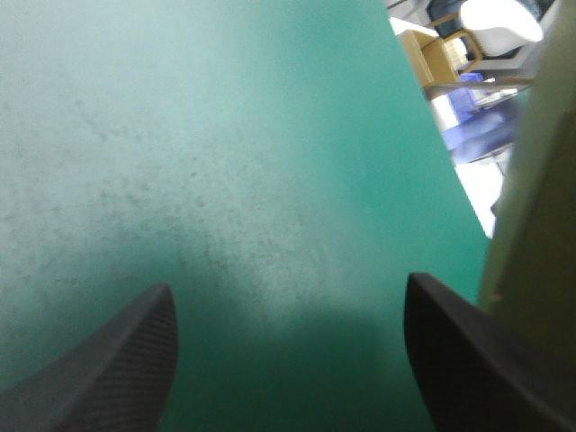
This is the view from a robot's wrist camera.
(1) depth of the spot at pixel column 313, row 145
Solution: Close to 51.2 centimeters.
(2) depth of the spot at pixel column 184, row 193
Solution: Close to 36.4 centimeters.
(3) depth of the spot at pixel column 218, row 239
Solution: Close to 37.0 centimeters.
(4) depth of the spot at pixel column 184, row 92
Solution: Close to 40.8 centimeters.
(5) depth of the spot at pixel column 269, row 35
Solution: Close to 54.3 centimeters.
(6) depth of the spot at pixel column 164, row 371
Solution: Close to 10.9 centimeters.
